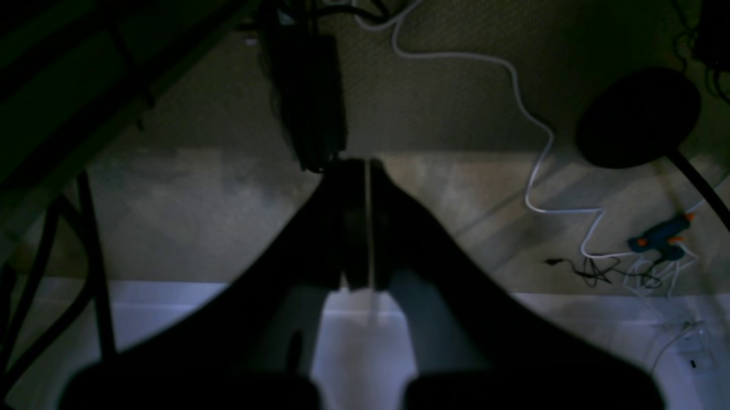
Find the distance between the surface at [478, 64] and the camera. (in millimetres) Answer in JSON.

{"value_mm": 191}

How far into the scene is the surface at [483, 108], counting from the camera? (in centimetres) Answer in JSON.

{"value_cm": 21.0}

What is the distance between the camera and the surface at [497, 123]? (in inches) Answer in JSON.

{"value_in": 8.6}

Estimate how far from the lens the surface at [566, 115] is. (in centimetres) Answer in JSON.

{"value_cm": 21.2}

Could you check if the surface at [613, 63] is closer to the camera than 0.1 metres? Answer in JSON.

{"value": false}

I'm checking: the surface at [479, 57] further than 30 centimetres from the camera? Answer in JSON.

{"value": false}

